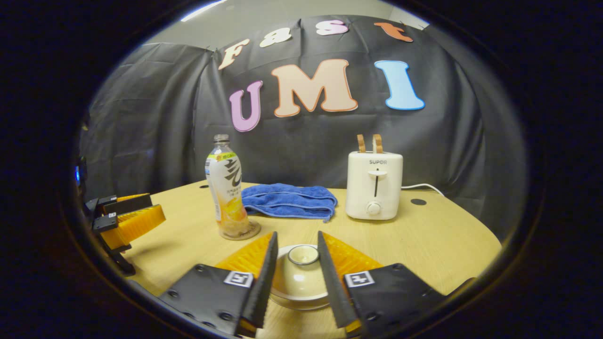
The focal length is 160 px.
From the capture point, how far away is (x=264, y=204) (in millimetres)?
412

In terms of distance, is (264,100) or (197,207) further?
(264,100)

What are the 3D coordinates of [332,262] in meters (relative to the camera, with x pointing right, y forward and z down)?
(0.020, 0.086, 0.070)

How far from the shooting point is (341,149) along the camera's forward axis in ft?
2.004

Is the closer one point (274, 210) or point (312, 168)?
point (274, 210)

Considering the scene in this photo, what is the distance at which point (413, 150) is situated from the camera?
0.468 m

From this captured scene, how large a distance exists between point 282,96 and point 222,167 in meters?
0.582

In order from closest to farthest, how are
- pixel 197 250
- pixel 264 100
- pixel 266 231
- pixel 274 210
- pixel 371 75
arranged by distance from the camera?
pixel 197 250, pixel 266 231, pixel 274 210, pixel 371 75, pixel 264 100

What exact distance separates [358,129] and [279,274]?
0.606 meters

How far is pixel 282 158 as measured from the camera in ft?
2.311

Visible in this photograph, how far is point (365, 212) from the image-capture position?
31.7 cm

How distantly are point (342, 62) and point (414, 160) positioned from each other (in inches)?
23.04

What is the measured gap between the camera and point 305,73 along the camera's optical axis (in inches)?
22.97

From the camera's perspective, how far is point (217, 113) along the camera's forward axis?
29.89 inches

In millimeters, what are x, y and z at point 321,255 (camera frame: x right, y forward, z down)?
(17, 112, 80)

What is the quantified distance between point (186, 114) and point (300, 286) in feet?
3.843

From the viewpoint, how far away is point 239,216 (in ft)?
0.834

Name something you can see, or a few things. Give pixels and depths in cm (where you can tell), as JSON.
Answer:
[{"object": "water bottle", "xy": [228, 188]}, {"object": "lidded teacup", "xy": [300, 278], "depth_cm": 10.2}]
